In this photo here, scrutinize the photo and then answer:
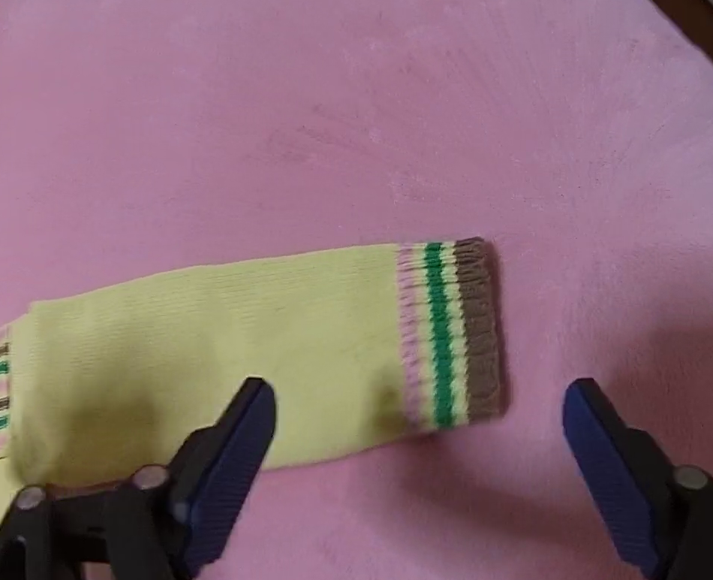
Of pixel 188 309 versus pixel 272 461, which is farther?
pixel 188 309

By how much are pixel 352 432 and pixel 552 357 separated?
0.251 feet

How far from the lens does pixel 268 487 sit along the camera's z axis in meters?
0.173

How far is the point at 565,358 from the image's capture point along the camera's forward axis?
0.149 metres

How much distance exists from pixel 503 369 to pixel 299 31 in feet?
0.698

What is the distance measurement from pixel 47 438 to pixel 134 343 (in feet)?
0.343

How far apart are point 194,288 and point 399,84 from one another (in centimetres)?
13.5

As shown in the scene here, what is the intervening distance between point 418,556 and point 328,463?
1.93 inches

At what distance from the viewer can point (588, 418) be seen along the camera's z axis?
9.0 cm

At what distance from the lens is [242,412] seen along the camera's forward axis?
0.095m

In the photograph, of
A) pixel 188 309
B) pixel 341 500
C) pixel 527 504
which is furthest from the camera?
pixel 188 309

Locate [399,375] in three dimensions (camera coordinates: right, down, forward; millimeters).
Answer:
(15, 30, 161)

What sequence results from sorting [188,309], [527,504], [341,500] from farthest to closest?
[188,309] → [341,500] → [527,504]

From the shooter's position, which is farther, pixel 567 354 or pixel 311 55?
pixel 311 55

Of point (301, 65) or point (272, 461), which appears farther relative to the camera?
point (301, 65)

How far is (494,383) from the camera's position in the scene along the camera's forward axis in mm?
149

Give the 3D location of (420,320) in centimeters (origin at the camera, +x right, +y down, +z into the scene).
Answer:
(2.3, 1.1, 16.3)

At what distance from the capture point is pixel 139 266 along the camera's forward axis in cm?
22.9

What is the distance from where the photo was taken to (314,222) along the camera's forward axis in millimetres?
196

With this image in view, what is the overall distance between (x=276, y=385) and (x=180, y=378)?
52mm

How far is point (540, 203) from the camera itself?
16.5 cm

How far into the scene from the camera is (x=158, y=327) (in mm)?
208

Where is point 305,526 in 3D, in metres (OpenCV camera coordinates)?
(-0.022, 0.093, 0.164)
